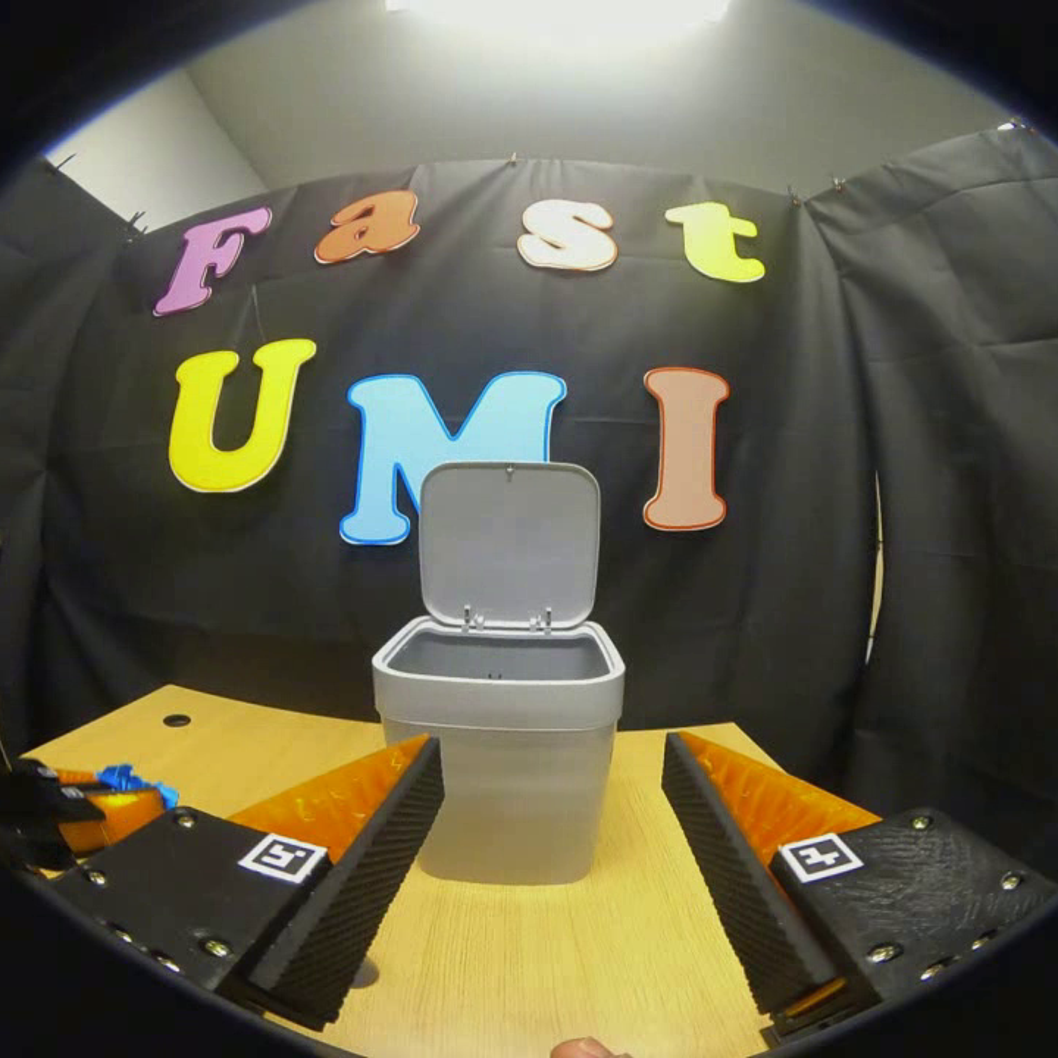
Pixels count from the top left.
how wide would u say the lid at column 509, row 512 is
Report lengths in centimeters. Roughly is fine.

~19 cm.

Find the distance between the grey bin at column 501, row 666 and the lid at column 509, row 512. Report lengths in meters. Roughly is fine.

~0.19 m.

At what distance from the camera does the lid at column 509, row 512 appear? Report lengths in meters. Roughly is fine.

~0.47 m.

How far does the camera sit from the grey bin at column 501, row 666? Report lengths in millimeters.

~494 mm.

